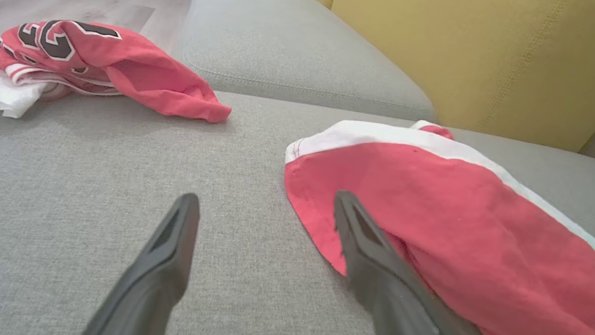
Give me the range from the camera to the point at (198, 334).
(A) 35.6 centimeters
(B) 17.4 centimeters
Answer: (B)
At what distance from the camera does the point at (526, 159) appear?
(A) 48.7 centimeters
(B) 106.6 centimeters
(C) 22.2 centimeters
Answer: (A)
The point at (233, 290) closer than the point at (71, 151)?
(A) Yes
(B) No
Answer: (A)
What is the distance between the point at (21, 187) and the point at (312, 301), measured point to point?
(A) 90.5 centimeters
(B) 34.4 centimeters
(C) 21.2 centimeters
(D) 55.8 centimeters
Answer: (C)
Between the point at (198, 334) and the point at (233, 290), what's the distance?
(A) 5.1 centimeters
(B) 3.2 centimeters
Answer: (B)
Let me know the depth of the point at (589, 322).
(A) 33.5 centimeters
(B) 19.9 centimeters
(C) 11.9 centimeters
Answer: (B)
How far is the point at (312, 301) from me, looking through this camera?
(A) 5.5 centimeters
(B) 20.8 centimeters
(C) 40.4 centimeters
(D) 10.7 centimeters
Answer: (B)
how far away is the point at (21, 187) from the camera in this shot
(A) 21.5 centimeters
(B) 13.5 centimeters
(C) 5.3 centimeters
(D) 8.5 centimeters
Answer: (A)
